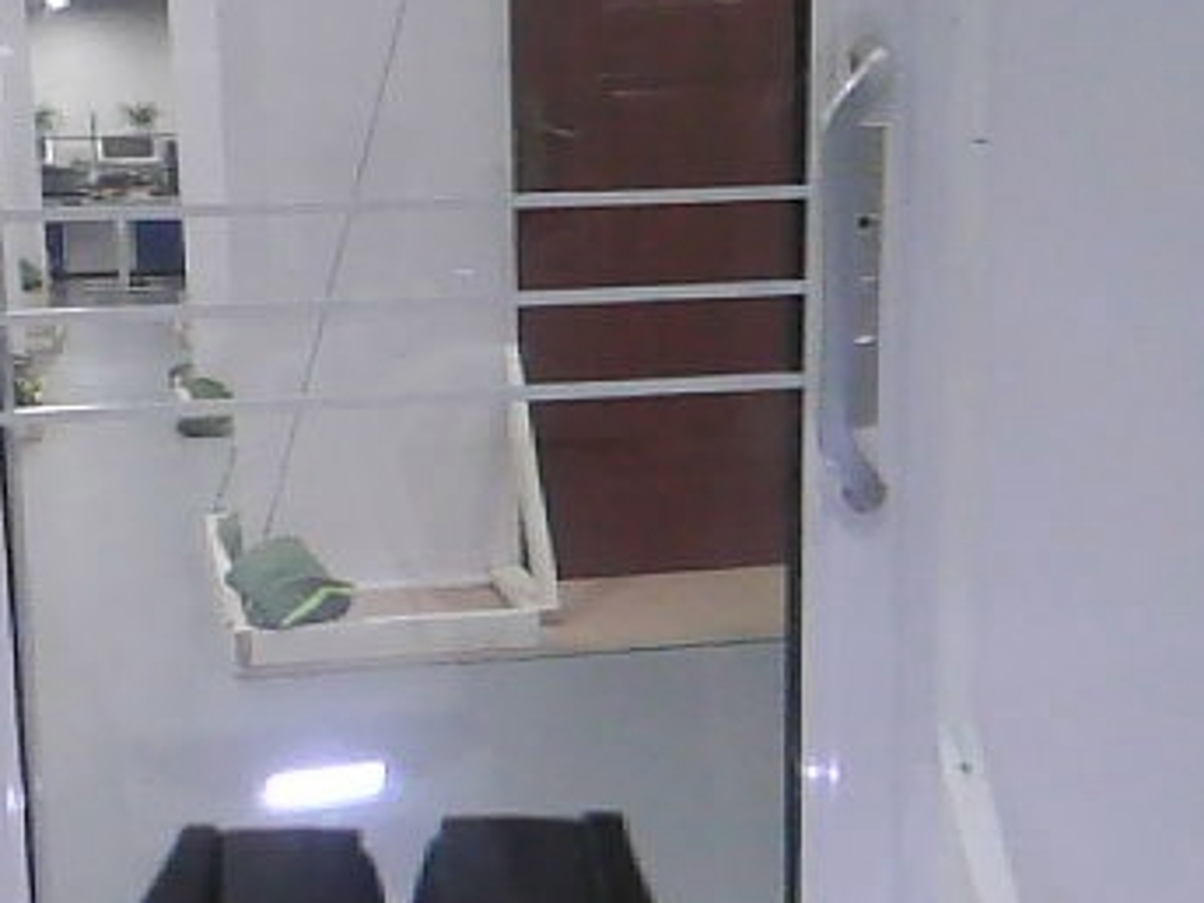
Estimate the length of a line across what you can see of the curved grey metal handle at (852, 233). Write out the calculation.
Real span ≈ 33.9 cm
Opposite edges: (850, 509), (854, 61)
Apparent span = √((854 - 850)² + (509 - 61)²) = 448 px
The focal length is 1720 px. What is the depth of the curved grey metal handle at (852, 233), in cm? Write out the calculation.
Depth = focal length × real span / apparent span = 1720 × 33.9 / 448 = 130.2 cm
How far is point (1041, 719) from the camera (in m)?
1.317
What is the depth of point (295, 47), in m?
1.197
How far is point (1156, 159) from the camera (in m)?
1.307
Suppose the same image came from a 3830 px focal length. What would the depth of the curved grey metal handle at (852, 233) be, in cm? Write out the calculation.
Depth = focal length × real span / apparent span = 3830 × 33.9 / 448 = 289.8 cm
